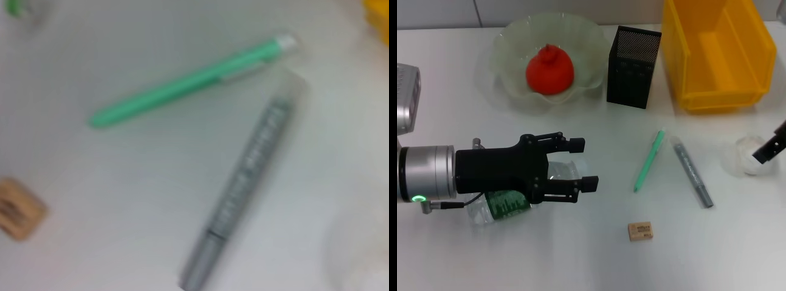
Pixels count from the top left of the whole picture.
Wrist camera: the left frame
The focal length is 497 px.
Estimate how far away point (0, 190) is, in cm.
29.2
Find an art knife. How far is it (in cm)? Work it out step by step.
Pixel: (195, 80)
Edges: (91, 126), (295, 41)
Apparent size = √((295 - 91)² + (126 - 41)²) = 221 px
True size ≈ 13.0 cm
Distance from the camera = focal length · true size / apparent size = 497 · 13.0 / 221 = 29.2 cm
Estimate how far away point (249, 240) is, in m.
0.27
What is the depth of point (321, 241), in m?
0.27
